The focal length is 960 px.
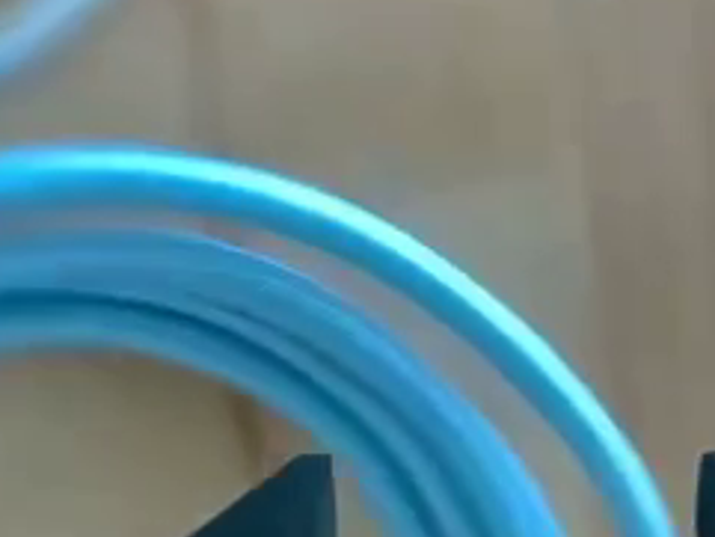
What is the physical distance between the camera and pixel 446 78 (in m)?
0.130

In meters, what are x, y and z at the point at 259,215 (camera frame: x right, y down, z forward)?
(-0.012, -0.007, 0.129)

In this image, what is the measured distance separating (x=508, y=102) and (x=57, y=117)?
5.9 centimetres

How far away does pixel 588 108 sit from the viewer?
0.130m

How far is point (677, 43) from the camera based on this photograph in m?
0.129

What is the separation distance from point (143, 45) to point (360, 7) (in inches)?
1.11

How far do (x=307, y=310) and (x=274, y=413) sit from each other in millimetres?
16

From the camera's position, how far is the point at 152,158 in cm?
12.7

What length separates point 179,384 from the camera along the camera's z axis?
0.443 ft

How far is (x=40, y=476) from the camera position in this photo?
0.135m

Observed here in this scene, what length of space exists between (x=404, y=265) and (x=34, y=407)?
5.4 cm

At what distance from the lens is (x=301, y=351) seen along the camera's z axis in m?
0.132

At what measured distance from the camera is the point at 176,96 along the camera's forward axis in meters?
0.130

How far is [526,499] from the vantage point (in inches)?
5.11

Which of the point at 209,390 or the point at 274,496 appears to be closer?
the point at 274,496

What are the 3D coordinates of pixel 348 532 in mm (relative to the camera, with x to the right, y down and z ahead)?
(-1, 37, 134)

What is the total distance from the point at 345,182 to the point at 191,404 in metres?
0.037

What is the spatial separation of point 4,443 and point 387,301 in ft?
0.183

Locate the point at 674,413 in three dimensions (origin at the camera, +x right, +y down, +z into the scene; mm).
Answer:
(46, 21, 135)

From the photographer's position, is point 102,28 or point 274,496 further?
point 102,28
